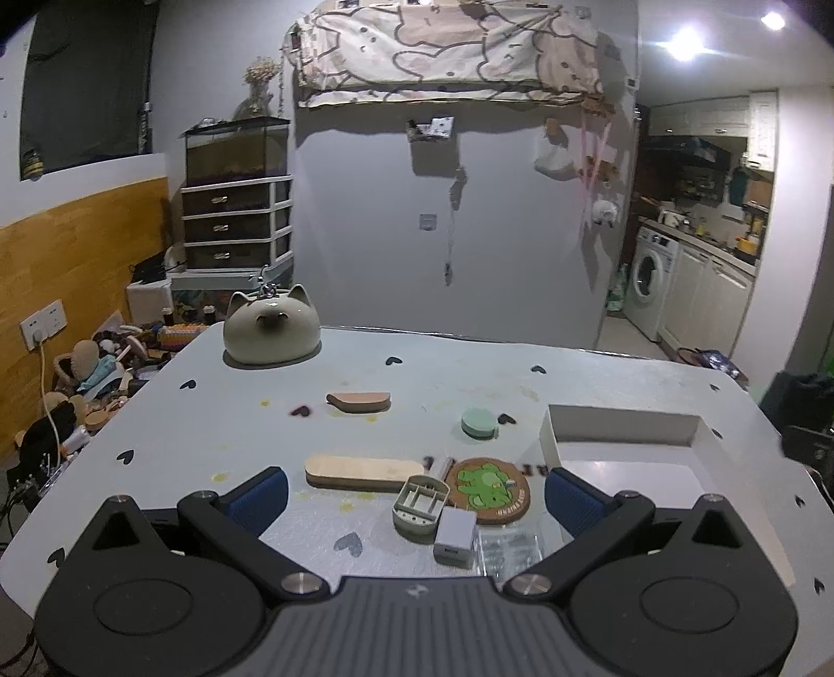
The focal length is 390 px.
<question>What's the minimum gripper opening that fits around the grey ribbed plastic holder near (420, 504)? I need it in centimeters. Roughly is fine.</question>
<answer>Probably around 5cm.</answer>
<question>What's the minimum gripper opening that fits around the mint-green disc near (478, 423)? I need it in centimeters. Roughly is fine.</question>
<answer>Probably around 5cm.</answer>
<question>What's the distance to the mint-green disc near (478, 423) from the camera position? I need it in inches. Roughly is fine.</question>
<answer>The mint-green disc near (478, 423) sits about 20in away.</answer>
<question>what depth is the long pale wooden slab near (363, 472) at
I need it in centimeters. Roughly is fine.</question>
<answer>It's about 42cm away.</answer>
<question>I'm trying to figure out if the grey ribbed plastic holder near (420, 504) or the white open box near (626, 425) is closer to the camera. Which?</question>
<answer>Going with the grey ribbed plastic holder.</answer>
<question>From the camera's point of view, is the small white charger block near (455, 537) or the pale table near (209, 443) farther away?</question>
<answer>It's the pale table.</answer>
